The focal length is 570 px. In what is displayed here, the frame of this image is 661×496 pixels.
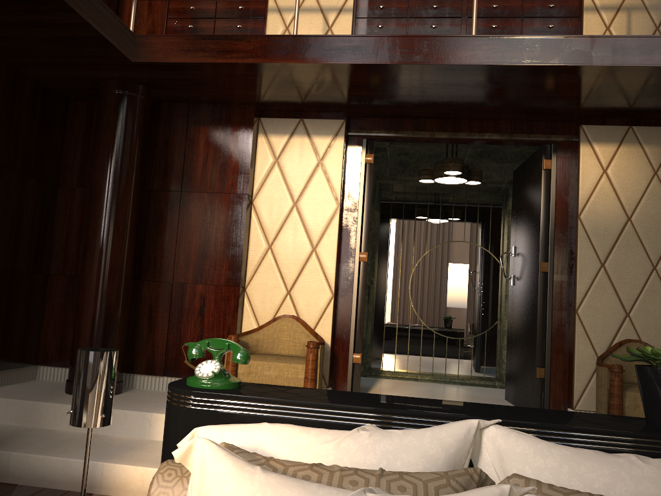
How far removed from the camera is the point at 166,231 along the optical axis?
381 cm

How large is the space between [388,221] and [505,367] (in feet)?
5.72

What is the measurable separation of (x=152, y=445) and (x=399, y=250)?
10.7ft

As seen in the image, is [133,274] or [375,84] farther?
[133,274]

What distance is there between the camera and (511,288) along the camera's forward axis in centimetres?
439

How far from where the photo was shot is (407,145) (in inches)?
192

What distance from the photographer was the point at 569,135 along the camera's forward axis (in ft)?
12.2

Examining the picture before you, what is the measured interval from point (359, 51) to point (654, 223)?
2.08m

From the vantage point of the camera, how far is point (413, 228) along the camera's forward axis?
560 cm

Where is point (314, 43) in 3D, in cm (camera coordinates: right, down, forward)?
(-9, -112, 313)

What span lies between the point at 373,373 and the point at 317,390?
3.77m

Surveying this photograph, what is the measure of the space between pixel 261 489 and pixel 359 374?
10.00ft

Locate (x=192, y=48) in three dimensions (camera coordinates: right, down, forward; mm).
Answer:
(-775, -1119, 3218)

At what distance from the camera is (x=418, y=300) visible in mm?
5521

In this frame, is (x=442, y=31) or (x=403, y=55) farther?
(x=442, y=31)

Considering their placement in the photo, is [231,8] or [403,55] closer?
[403,55]

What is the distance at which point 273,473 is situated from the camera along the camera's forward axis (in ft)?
2.81

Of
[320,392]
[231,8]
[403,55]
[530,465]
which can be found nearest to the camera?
[530,465]

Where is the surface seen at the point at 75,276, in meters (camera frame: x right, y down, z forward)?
(-1.72, 0.19, 3.87)

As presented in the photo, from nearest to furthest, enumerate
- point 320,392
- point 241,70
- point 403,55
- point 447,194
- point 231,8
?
point 320,392 < point 403,55 < point 241,70 < point 231,8 < point 447,194

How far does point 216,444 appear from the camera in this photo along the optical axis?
0.91 m

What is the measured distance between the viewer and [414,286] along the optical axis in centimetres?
554

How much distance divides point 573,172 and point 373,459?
122 inches
